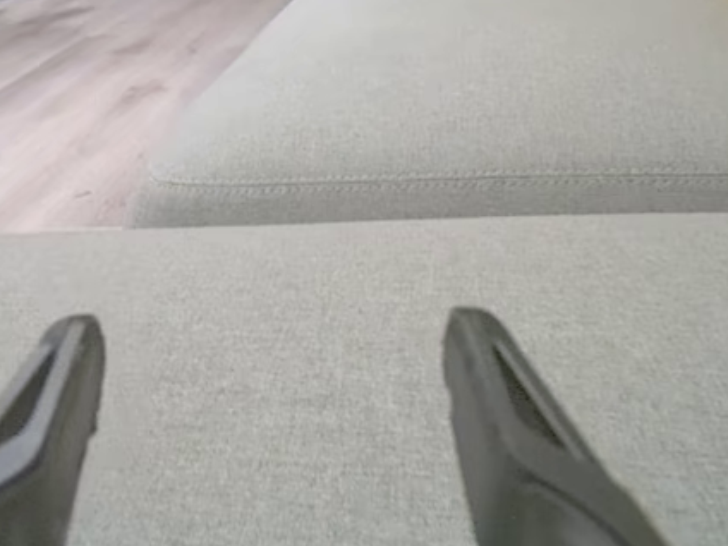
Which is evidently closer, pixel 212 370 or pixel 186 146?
pixel 212 370

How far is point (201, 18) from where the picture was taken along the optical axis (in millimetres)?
2793

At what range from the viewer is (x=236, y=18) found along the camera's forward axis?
2.735 metres

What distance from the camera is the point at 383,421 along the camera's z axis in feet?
0.915

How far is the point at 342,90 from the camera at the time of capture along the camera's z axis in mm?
696

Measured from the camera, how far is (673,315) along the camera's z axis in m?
0.332

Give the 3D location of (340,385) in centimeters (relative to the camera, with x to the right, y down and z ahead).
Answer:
(-0.9, 3.9, 29.7)

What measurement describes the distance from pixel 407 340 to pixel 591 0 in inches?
26.83

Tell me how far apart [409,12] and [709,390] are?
2.213 ft

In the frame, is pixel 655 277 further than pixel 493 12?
No

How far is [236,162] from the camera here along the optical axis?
0.636 m

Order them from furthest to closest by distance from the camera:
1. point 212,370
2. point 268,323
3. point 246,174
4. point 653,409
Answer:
point 246,174
point 268,323
point 212,370
point 653,409

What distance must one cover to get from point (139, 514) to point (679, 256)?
0.258m

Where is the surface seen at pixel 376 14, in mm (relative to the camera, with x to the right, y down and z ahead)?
(12, -274, 903)

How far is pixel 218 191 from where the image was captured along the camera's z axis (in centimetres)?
62.7

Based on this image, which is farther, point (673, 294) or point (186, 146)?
point (186, 146)

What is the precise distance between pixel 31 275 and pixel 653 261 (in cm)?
28.6

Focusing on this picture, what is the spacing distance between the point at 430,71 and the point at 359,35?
5.91 inches

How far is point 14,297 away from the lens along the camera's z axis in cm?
37.8

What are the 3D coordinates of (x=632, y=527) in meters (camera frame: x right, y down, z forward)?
(0.023, 0.022, 0.077)

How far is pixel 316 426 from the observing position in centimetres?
27.7

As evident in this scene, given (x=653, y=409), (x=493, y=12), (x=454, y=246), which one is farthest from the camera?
(x=493, y=12)

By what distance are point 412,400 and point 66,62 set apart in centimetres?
236.9
